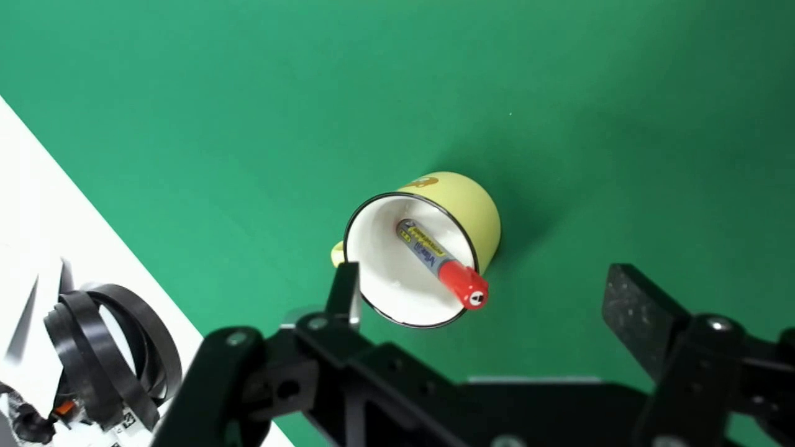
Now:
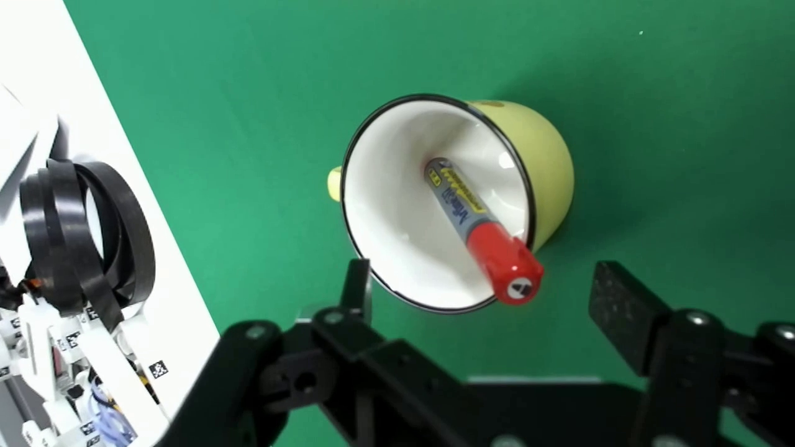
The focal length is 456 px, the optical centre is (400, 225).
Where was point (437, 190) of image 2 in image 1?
[410, 245]
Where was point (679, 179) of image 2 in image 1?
[562, 197]
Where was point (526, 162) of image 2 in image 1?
[460, 220]
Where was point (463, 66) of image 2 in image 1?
[402, 152]
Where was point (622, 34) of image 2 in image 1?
[499, 115]
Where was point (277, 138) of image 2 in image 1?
[273, 230]
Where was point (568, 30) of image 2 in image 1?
[465, 118]
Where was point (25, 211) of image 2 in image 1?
[56, 344]
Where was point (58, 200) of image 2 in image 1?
[84, 326]
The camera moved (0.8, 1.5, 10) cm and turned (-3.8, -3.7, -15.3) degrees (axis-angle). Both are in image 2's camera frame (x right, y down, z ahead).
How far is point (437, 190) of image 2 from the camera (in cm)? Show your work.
Match in image 1: (410, 245)
Lens distortion: small
Corrected for the turn = (410, 245) rotated by (3.8, 3.7, 15.3) degrees = (438, 221)
Disparity in y = 221 - 190 = 31 px
Pixels from centre = 221 - 225 = -4 px
Depth = (focal length · move down - pixels from centre · move ahead) / disparity = (456 · 1.5 - (-4) · 10) / 31 = (684 - (-40)) / 31 = 724 / 31 = 23.4 cm
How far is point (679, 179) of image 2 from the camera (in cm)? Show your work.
Match in image 1: (562, 197)
Lens distortion: small
Corrected for the turn = (562, 197) rotated by (3.8, 3.7, 15.3) degrees = (602, 215)
Disparity in x = 602 - 679 = -77 px
Pixels from centre = 602 - 400 = 202 px
Depth = (focal length · move right - pixels from centre · move ahead) / disparity = (456 · 0.8 - 202 · 10) / (-77) = (364.8 - 2020) / (-77) = -1655.2 / (-77) = 21.5 cm
